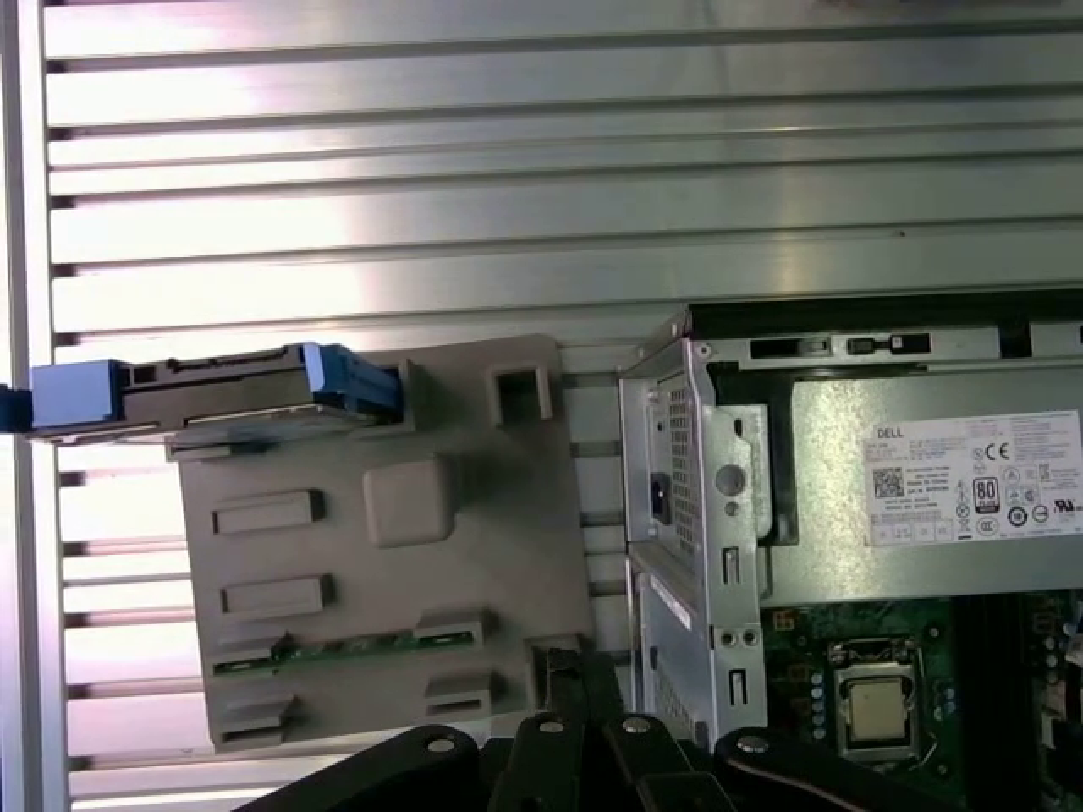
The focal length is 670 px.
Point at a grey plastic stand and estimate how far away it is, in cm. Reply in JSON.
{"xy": [427, 532], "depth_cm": 23.5}
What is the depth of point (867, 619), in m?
0.364
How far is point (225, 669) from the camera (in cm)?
34.8
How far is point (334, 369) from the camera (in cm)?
22.1
